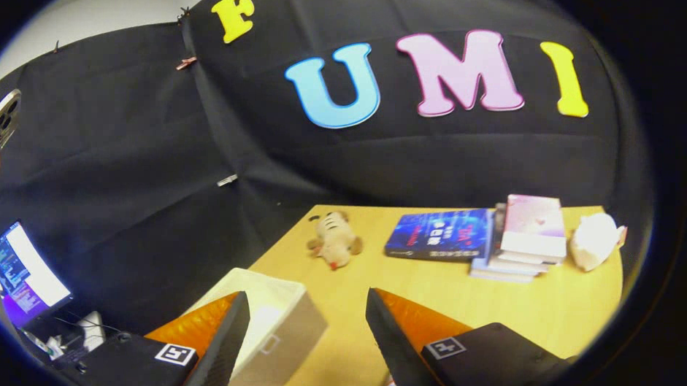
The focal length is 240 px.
1. Estimate the camera's range to the plush toy at (334, 239). Report lengths in mm. Reply in plain English.
The camera is separated from the plush toy at (334, 239) by 670 mm.
2. Which is the far one, the point at (460, 267) or the white storage box at (279, 334)? Reply in plain English.
From the camera's viewpoint, the farther of the point at (460, 267) and the white storage box at (279, 334) is the point at (460, 267).
3. distance camera the blue book at (440, 233)
Report lengths in mm. Reply in plain English.
The blue book at (440, 233) has a depth from the camera of 584 mm.
